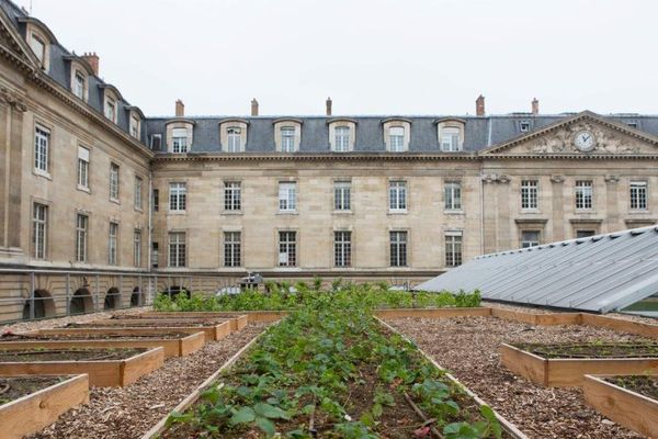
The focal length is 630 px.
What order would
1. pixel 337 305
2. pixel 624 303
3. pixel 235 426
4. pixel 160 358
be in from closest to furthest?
pixel 235 426 → pixel 160 358 → pixel 624 303 → pixel 337 305

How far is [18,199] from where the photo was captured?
19.4 meters

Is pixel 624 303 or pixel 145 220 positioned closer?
pixel 624 303

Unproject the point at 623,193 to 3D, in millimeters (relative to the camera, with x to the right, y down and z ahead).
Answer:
(15190, -1329, 32594)

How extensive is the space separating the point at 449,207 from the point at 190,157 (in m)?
13.7

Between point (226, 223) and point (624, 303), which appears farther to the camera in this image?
point (226, 223)

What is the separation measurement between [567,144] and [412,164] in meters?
7.93

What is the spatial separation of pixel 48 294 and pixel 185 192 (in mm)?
12938

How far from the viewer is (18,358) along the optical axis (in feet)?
21.5

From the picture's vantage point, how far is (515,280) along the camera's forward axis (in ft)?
52.5

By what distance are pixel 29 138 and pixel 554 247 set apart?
16710 millimetres

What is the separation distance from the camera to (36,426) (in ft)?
14.0

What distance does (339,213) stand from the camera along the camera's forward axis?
33000 millimetres

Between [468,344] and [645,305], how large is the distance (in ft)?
11.6

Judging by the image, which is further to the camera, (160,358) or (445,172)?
(445,172)

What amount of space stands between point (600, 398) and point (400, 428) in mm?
1574

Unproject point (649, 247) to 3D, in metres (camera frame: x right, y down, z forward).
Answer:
(6.02, 0.52, 11.86)

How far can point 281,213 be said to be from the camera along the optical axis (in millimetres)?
33031

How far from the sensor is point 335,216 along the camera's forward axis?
33.0 meters

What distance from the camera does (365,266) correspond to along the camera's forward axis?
32.7m

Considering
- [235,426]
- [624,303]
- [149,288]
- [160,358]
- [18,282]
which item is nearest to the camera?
[235,426]

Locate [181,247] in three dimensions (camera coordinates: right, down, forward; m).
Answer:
(-7.73, 1.47, 33.12)

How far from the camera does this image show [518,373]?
20.2 ft
